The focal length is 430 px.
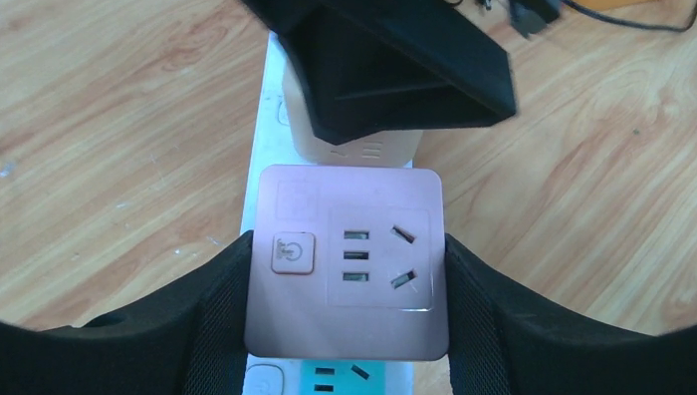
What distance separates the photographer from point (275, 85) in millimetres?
218

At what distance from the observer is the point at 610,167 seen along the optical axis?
24.5 cm

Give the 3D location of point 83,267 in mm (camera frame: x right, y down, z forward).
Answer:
(-132, 35, 214)

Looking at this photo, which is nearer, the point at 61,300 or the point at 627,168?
the point at 61,300

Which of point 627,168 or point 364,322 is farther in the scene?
point 627,168

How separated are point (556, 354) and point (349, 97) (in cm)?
9.4

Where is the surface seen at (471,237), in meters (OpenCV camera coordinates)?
(0.065, 0.021, 0.227)

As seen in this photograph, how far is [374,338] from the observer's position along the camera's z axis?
12.2 centimetres

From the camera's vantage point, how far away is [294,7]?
8.9 cm

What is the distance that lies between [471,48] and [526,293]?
0.193 ft

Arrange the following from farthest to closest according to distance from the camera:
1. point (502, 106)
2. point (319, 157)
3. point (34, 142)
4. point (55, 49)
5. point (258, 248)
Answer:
point (55, 49) > point (34, 142) > point (319, 157) > point (258, 248) > point (502, 106)

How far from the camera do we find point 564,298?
21.7 cm

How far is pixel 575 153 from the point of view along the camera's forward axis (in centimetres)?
24.8

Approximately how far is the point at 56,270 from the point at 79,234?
0.02m

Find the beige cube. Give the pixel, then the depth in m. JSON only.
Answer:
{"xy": [361, 150], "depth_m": 0.177}

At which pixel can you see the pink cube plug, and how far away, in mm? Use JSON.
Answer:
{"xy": [348, 265], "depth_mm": 127}

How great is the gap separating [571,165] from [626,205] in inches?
1.46

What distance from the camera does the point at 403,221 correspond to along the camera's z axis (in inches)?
5.15

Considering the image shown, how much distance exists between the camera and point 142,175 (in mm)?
232
